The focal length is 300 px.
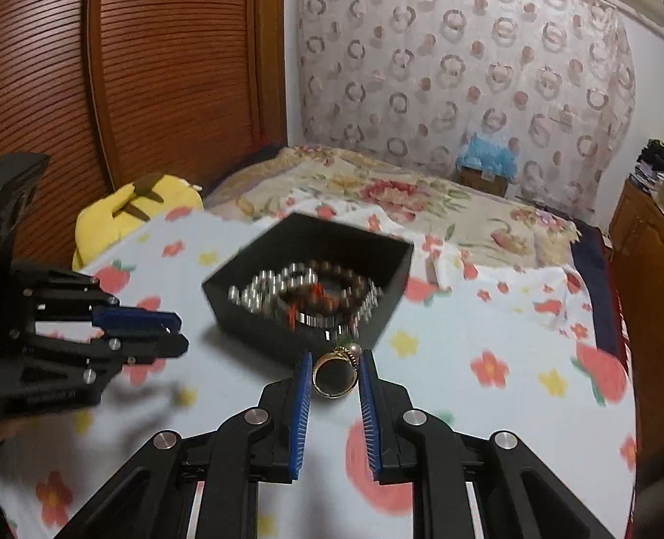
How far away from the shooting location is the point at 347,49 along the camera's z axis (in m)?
1.659

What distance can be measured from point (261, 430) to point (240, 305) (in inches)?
5.45

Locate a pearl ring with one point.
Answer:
(335, 377)

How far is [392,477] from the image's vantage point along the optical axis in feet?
0.193

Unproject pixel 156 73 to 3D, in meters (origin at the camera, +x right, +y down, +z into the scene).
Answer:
(-0.573, -0.655, 0.700)

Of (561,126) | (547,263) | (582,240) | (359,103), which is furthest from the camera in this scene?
(359,103)

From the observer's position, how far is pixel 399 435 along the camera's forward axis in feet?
0.223

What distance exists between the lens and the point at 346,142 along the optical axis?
2104 mm

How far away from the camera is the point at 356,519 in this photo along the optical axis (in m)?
0.133

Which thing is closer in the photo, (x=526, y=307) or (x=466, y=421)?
(x=466, y=421)

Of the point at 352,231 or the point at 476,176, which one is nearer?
the point at 352,231

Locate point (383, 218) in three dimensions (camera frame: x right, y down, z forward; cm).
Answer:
(16.1, -15.9, 91.6)

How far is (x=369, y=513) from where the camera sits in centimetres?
13.5

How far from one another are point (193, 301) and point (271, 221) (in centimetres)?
55.0

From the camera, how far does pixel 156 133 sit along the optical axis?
2.643 ft

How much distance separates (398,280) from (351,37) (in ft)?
6.887

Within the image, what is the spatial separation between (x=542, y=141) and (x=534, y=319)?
60.25 inches

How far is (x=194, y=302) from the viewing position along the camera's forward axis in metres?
0.280
